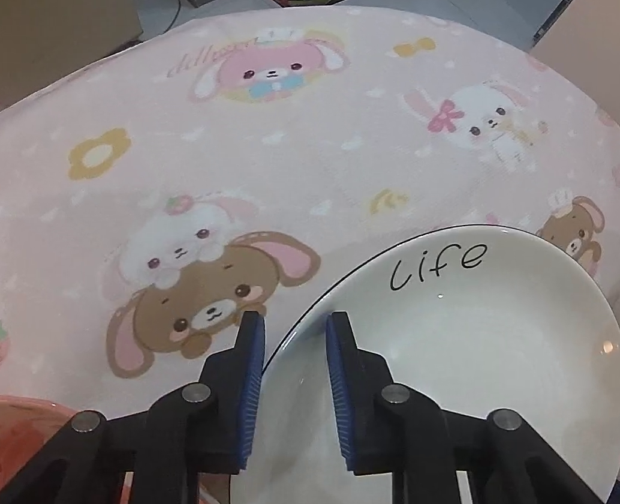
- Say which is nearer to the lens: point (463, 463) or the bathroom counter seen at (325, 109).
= not in this picture
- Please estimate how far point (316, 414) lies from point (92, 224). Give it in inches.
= 4.9
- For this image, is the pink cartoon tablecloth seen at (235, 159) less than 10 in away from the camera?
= yes
